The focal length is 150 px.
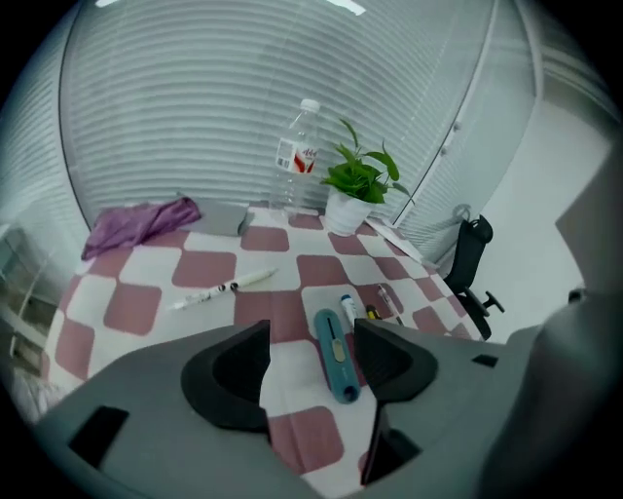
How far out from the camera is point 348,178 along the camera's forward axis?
0.25 meters

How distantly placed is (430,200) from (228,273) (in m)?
0.82

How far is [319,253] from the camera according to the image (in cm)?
27.1

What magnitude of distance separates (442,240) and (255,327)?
4.614 feet

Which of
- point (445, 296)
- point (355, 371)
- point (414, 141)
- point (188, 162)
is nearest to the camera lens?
point (355, 371)

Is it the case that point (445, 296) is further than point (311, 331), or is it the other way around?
point (445, 296)

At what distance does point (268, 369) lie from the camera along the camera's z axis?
119 mm

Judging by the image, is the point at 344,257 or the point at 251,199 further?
the point at 251,199

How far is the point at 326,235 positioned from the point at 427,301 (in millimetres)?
266

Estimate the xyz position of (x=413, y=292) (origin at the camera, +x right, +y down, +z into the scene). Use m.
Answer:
(0.210, 0.091, 0.263)

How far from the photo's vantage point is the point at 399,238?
17.23 inches

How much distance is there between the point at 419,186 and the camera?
459mm

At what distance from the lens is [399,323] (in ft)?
0.64

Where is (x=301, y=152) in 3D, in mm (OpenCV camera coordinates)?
(-18, -159, 216)

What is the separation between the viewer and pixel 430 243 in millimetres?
914

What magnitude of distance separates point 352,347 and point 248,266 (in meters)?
0.18

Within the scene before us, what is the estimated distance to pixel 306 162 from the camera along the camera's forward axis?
0.762ft

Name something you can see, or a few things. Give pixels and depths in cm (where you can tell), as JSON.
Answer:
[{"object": "teal utility knife", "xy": [335, 353], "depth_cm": 13.6}, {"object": "soft purple cloth", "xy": [141, 222]}, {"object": "checked tablecloth", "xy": [136, 303]}, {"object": "slim white pen", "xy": [387, 296], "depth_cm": 22.4}, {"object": "white marker", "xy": [349, 311], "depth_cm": 18.2}, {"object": "yellow pen", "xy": [371, 313], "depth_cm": 19.3}]
